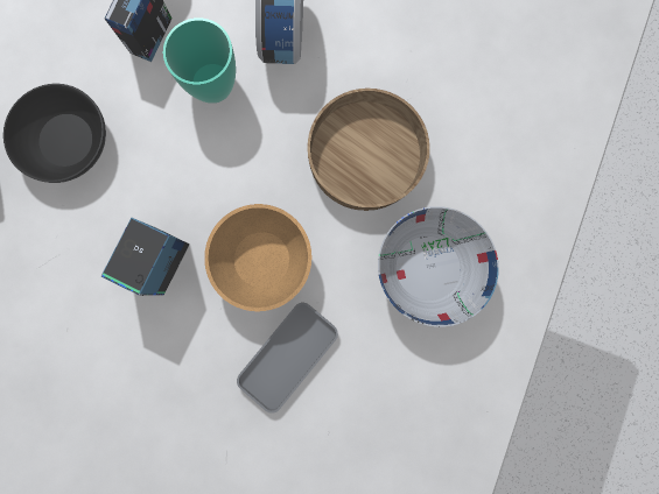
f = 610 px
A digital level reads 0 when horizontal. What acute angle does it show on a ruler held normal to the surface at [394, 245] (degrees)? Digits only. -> 32
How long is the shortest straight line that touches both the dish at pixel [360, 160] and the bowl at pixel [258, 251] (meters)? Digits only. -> 0.037
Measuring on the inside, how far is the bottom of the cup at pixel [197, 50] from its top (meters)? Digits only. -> 0.072
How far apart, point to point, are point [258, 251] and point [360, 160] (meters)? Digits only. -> 0.119
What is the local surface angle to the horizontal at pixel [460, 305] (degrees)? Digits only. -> 62
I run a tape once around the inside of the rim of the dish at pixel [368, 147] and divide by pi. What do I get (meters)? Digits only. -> 0.097
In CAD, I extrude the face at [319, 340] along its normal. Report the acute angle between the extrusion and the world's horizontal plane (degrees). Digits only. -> 90
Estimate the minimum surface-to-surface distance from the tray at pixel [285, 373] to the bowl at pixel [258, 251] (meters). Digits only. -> 0.015
